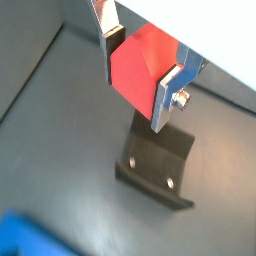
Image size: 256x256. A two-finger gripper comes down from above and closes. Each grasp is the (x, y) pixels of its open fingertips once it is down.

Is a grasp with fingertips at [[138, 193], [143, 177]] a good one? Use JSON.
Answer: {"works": true}

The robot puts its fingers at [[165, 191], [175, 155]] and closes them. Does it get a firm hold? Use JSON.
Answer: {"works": false, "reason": "finger_hits_object"}

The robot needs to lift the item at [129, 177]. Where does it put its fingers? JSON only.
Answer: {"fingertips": [[145, 201], [150, 179]]}

